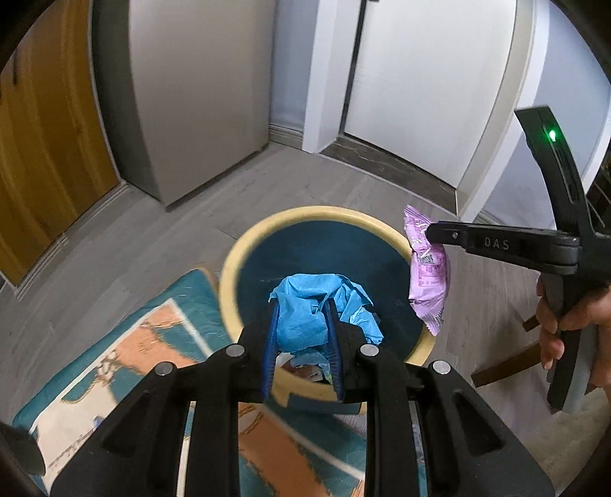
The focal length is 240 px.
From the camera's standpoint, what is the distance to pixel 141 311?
0.756 ft

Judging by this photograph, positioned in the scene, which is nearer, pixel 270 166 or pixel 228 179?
pixel 228 179

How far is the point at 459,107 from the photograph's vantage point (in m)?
0.73

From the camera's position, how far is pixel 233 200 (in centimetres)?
74.3

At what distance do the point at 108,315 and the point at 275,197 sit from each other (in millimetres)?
631

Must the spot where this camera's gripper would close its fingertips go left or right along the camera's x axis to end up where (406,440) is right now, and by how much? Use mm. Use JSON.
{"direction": "right", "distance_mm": 26}

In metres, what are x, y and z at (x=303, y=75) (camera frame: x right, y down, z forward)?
(0.003, -0.707, 0.758)

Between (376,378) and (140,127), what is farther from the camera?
(140,127)

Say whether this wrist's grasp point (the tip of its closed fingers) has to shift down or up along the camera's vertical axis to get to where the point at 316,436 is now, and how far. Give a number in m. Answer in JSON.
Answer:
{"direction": "down", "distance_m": 0.140}

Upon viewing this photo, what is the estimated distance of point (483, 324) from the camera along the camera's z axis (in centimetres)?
51.3

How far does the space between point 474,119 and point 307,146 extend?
0.80 metres

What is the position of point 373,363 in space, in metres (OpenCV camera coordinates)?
(0.024, 0.038, 0.070)

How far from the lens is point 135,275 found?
0.52 m

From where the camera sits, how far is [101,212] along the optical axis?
61.3 cm

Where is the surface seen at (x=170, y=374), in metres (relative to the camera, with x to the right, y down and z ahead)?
(-0.045, 0.042, 0.063)

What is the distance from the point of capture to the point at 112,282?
0.49 metres

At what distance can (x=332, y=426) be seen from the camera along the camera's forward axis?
18.1 cm

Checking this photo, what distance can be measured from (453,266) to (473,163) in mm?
557

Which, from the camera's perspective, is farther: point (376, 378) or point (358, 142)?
point (358, 142)

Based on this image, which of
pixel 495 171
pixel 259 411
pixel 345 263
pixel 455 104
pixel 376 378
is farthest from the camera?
pixel 455 104

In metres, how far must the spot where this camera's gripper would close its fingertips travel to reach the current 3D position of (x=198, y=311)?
0.17

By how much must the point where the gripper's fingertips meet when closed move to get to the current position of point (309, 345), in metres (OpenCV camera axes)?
(0.004, 0.013, -0.017)

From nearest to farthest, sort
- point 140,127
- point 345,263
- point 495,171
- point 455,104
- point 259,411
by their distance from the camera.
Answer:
point 259,411, point 345,263, point 140,127, point 495,171, point 455,104

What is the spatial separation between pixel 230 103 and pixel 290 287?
777 mm

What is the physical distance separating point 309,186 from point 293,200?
4.04 inches

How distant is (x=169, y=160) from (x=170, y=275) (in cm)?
33.3

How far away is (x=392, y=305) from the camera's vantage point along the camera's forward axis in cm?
34.1
